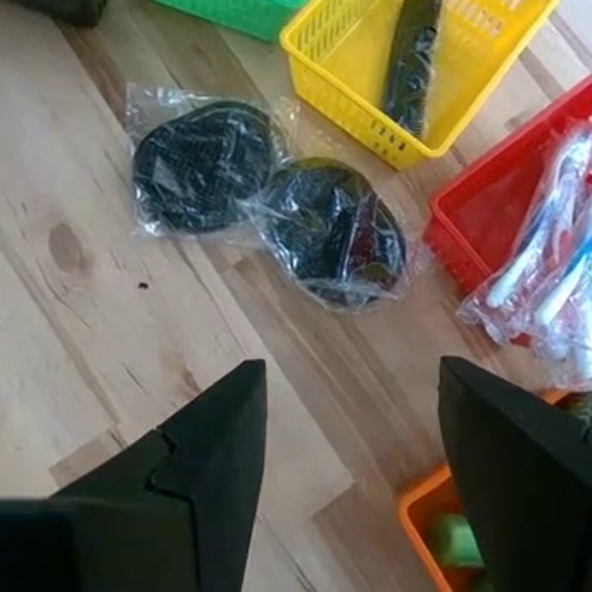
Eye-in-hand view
- I need to point straight at the yellow basket near (418,49). How much left/right, how much up/down? No need to be exact. Write numbers in words.
- Right by six centimetres and up by seven centimetres
- How far ahead of your fingertips is the yellow basket near (418,49), counting only the way the gripper faces? No need to be exact. Write numbers in words.
- Thirty centimetres
